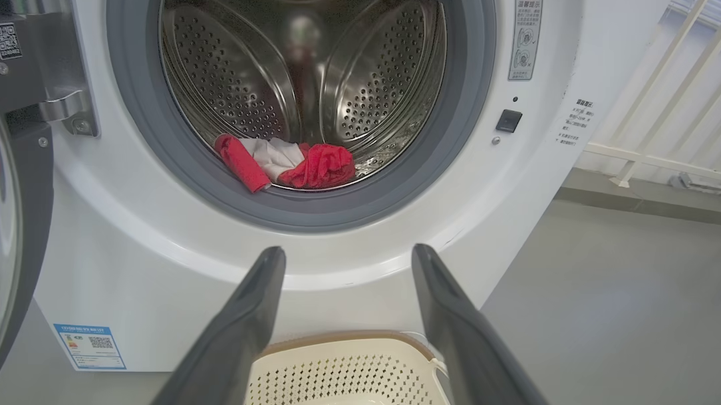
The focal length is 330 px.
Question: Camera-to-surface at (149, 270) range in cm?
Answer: about 33cm

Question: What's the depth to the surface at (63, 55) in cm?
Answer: about 22cm

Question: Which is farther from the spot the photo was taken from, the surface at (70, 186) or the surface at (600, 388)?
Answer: the surface at (600, 388)

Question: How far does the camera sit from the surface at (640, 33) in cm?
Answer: about 30cm

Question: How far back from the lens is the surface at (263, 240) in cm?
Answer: about 37cm

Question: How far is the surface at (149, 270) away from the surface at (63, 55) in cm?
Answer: about 21cm

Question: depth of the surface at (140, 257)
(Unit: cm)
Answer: about 32cm

